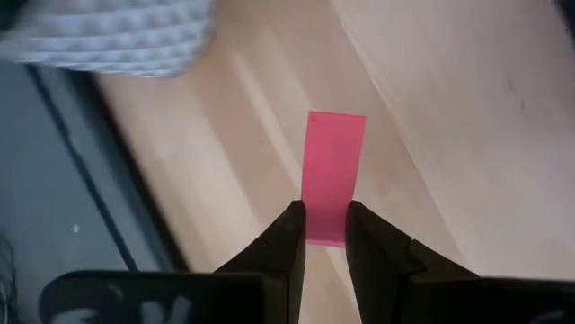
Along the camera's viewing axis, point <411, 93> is 19.4 centimetres out.
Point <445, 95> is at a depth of 18.8 centimetres.
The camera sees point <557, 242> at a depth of 18.1 centimetres.
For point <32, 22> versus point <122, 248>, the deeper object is point <122, 248>.
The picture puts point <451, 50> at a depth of 18.3 centimetres.
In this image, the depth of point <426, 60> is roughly 18.9 centimetres.
